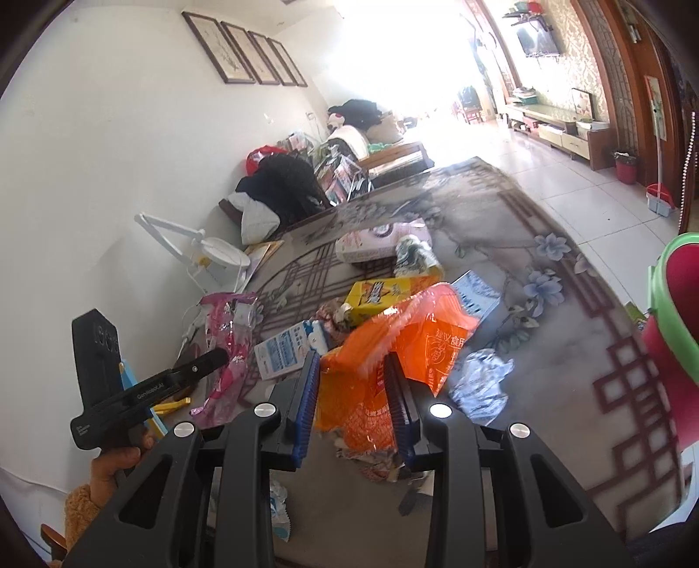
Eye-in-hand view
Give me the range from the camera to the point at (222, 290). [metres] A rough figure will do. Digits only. 0.70
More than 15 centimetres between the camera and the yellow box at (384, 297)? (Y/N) Y
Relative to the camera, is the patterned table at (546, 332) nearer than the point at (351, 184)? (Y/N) Y
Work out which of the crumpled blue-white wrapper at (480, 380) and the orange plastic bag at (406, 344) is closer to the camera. orange plastic bag
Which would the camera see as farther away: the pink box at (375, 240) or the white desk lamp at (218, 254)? white desk lamp
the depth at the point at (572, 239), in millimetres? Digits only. 291
